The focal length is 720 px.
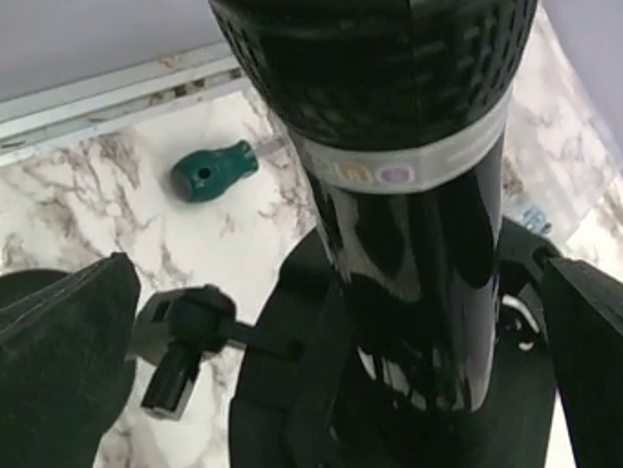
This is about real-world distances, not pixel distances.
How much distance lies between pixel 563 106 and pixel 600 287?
2.094 feet

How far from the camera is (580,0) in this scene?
27.30 inches

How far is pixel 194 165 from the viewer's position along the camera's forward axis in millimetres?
468

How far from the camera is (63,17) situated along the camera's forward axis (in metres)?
0.389

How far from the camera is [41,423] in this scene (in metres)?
0.112

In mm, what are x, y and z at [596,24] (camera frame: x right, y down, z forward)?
(289, -212, 692)

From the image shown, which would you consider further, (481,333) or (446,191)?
(481,333)

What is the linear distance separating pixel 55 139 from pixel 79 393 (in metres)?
0.369

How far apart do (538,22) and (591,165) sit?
158 mm

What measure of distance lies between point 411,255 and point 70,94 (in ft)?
1.373

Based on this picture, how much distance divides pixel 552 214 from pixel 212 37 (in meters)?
0.354

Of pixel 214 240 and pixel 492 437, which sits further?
pixel 214 240

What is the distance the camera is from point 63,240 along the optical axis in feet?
1.481

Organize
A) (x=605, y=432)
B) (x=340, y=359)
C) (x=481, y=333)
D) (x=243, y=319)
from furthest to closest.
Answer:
(x=243, y=319) > (x=340, y=359) > (x=481, y=333) > (x=605, y=432)

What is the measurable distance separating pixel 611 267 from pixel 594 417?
636mm

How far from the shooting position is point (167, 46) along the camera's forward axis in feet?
1.661

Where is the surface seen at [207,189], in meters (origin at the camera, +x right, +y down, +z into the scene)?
(-0.067, -0.030, 0.473)

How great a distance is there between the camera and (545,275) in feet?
0.461

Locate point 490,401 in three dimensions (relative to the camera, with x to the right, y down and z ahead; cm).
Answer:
(4.8, 4.4, 19.0)

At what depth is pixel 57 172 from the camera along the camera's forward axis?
45.7cm

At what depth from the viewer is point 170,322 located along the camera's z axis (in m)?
0.193

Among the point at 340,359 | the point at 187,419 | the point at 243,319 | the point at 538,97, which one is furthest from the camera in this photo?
the point at 538,97
